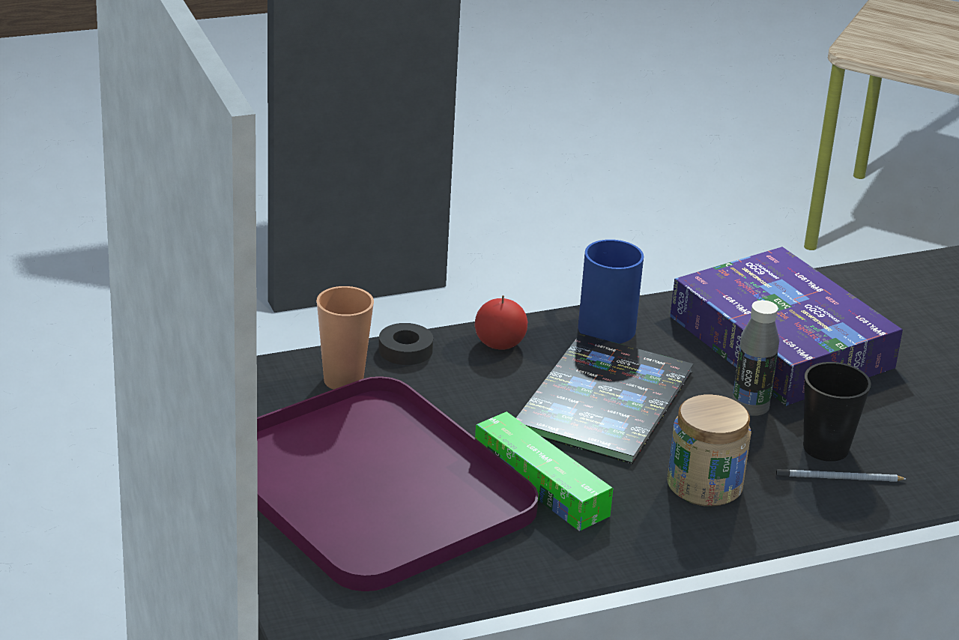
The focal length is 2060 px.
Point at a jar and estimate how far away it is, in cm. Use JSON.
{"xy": [709, 450], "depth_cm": 223.5}
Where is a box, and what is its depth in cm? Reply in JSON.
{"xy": [548, 471], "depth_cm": 225.3}
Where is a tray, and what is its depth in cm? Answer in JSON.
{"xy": [383, 483], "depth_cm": 228.0}
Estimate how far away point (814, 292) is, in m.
2.577
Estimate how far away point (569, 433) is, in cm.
236.6
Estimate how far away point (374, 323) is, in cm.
410.0
